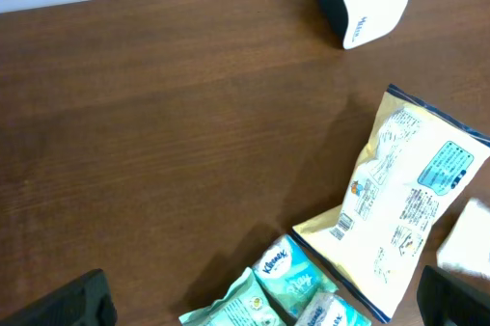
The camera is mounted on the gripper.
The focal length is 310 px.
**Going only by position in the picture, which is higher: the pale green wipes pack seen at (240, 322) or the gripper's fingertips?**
The gripper's fingertips are higher in the picture.

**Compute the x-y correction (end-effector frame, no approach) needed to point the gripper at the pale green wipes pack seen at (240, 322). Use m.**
The in-plane displacement between the gripper axis and the pale green wipes pack seen at (240, 322) amounts to 0.02 meters left and 0.18 meters down.

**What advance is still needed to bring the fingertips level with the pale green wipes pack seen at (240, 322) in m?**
The along-axis distance from the fingertips to the pale green wipes pack seen at (240, 322) works out to 0.13 meters.

